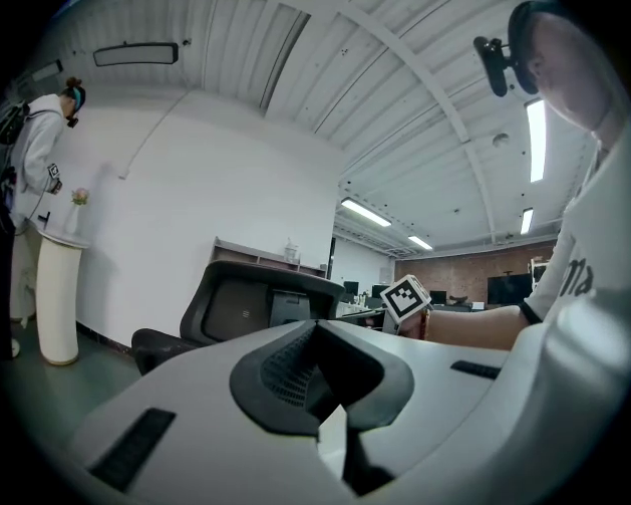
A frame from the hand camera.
From the camera's viewpoint, is pixel [233, 232] closer in than pixel [328, 198]? Yes or no?
Yes
what depth is pixel [251, 209] at
Measure in meters.
~1.24 meters
Depth check: which is nearer the camera, pixel [342, 186] or pixel [301, 237]?
Pixel [301, 237]
camera to pixel [278, 190] distance pls
Measure in meters.
~1.36 meters
